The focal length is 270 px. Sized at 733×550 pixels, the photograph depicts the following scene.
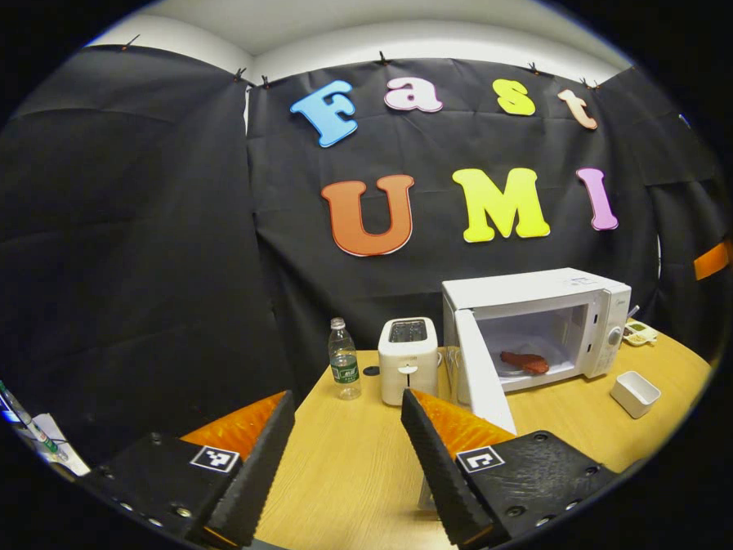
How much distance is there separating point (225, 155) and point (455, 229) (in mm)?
881

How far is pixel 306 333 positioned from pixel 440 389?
0.57 m

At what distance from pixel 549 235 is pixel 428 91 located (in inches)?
33.09

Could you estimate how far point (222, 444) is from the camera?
7.1cm

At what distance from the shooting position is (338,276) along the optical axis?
91.4 cm

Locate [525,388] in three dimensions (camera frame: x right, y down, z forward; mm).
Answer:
(371, 294, 469)

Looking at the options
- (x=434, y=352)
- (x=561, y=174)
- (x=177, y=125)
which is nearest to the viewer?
(x=434, y=352)

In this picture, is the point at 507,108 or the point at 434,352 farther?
the point at 507,108

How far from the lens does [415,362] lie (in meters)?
0.49

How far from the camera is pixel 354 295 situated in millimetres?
918

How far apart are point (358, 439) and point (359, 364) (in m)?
0.33

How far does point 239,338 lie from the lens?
30.20 inches

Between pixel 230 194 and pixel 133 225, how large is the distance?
35.7 centimetres

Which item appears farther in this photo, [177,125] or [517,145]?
[517,145]

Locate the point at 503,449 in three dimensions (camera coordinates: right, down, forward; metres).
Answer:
(0.050, 0.070, 0.063)

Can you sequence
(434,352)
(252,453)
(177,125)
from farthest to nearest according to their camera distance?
(177,125)
(434,352)
(252,453)

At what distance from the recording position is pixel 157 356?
1.747 ft

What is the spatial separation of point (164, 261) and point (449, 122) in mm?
1147

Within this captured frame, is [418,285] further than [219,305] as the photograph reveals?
Yes

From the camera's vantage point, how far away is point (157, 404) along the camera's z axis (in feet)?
1.61

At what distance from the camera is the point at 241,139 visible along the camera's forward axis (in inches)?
30.79

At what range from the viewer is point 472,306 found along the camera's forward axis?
45.5cm

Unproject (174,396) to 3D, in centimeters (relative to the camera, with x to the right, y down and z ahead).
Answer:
(-57.7, 41.9, 54.7)
